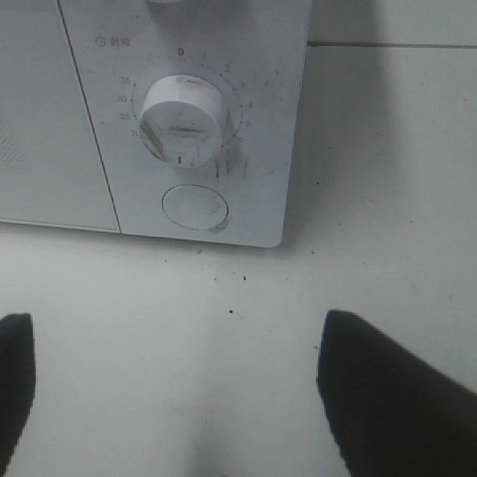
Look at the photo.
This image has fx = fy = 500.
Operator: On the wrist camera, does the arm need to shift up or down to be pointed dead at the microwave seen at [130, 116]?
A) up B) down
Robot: A
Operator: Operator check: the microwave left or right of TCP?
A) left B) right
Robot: A
